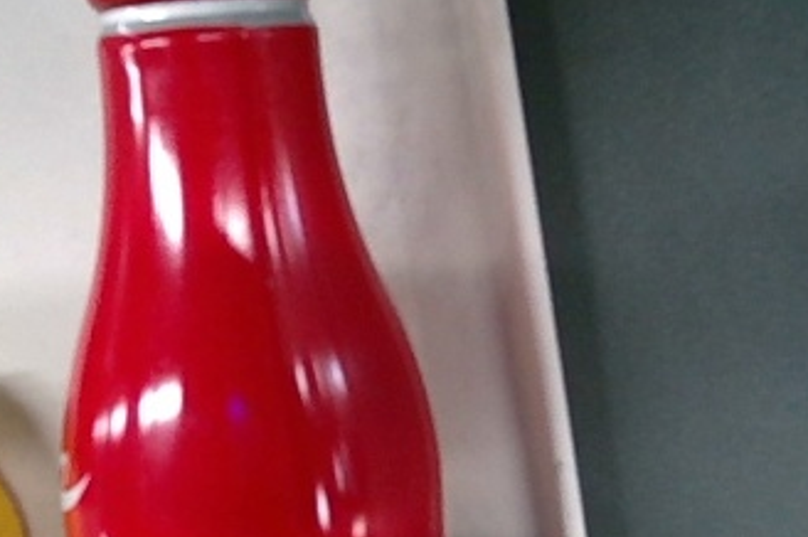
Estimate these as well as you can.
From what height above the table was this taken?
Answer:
It's 16.6 cm up.
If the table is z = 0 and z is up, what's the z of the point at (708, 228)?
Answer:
Its height is 0.0 cm.
